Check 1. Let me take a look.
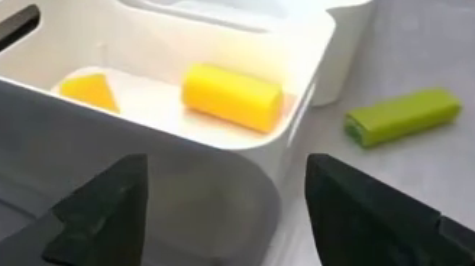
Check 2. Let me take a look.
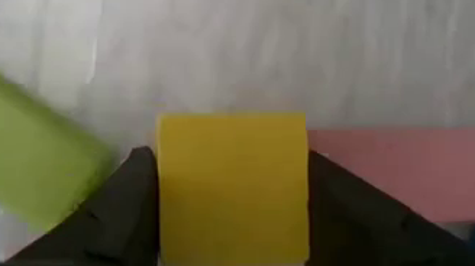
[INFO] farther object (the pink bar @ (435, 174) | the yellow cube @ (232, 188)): pink bar
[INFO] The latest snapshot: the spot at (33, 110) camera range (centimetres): 10
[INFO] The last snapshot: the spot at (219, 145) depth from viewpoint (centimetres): 9
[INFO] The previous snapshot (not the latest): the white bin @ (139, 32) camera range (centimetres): 33
